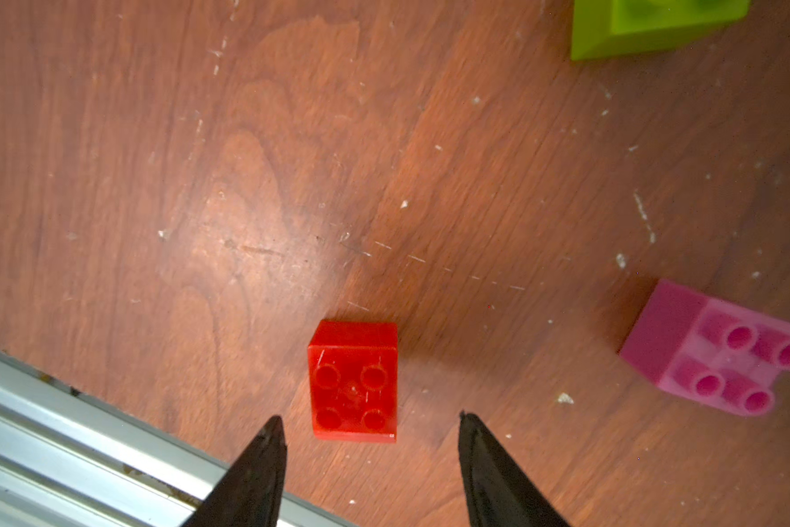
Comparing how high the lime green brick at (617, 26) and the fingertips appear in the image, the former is higher.
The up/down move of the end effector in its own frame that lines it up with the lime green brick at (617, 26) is 0.104 m up.
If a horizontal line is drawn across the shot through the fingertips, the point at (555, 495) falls below it.
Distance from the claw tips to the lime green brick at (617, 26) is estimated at 0.125 m.
